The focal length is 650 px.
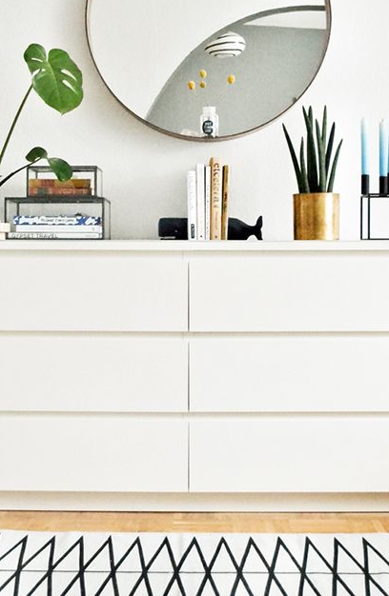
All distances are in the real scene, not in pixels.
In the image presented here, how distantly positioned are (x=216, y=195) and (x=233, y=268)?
31cm

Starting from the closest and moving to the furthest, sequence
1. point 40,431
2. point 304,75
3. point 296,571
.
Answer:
1. point 296,571
2. point 40,431
3. point 304,75

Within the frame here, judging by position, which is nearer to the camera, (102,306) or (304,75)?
(102,306)

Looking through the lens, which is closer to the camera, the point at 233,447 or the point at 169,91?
the point at 233,447

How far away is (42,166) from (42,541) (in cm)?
122

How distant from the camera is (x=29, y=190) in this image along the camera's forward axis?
215 cm

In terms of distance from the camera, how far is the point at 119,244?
6.19 ft

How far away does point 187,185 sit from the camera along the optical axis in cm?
228

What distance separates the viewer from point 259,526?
1.90m

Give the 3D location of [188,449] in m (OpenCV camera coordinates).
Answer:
(-0.02, 0.45, 1.94)

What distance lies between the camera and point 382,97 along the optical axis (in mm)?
2342

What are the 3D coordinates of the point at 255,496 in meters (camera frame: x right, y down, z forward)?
(0.19, 0.60, 2.00)

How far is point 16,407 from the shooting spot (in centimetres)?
193

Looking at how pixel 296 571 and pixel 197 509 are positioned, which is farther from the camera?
pixel 197 509

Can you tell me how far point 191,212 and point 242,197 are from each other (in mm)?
340

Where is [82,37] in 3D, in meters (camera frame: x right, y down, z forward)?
(-0.41, -0.95, 2.32)

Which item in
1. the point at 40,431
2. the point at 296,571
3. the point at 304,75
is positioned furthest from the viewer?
the point at 304,75

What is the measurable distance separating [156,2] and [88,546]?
71.1 inches

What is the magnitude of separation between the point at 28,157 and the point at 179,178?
54 cm

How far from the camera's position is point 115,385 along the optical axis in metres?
1.92

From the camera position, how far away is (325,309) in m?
1.91

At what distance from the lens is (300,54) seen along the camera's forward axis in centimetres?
229

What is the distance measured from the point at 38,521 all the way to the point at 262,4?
187 centimetres
